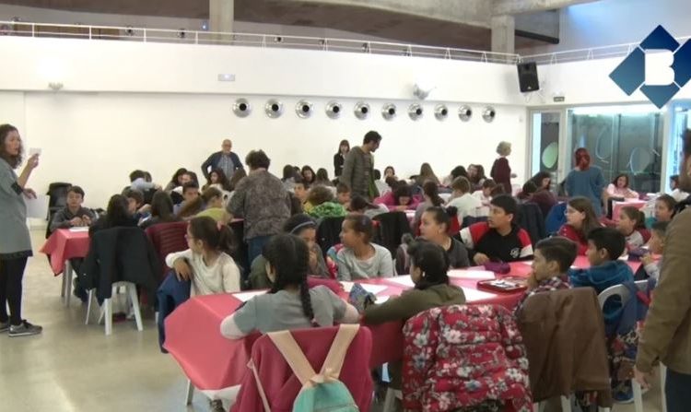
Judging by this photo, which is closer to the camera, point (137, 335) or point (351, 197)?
point (137, 335)

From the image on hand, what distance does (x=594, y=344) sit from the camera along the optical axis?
9.44 feet

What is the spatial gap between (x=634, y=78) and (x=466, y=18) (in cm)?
474

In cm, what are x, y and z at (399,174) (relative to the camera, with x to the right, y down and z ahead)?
(102, -59, 1288)

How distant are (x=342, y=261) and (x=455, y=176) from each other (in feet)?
14.5

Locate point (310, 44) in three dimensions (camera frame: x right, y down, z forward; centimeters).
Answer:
(-73, -341, 1434)

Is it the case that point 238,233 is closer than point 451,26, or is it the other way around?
point 238,233

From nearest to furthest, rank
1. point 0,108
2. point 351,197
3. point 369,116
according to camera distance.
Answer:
point 351,197 < point 0,108 < point 369,116

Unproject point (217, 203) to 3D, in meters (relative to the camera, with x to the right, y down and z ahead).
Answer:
(-1.07, -0.02, 5.68)

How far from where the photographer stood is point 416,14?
1495 centimetres

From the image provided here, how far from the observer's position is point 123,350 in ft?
14.9

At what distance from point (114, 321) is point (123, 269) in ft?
2.30

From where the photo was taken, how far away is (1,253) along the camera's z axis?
182 inches

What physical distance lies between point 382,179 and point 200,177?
316cm

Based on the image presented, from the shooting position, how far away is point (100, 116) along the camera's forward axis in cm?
1064

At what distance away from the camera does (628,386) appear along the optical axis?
3.69 m

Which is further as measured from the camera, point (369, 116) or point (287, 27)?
point (287, 27)

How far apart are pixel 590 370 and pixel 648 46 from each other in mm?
11240

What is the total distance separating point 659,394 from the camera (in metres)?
3.75

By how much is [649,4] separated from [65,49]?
1197cm

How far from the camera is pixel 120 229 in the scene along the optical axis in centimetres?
474

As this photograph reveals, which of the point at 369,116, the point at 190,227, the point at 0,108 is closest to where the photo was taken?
the point at 190,227

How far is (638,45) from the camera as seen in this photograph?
1214 centimetres
